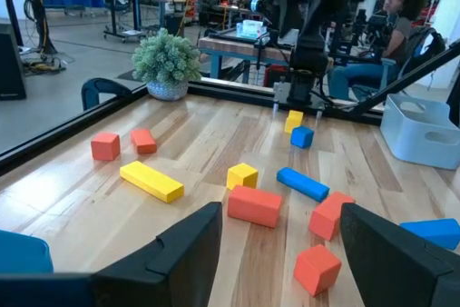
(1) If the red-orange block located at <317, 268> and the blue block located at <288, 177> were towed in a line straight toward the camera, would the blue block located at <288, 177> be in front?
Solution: No
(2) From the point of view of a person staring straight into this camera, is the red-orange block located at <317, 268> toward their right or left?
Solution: Left
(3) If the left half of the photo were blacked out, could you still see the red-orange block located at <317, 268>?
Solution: Yes
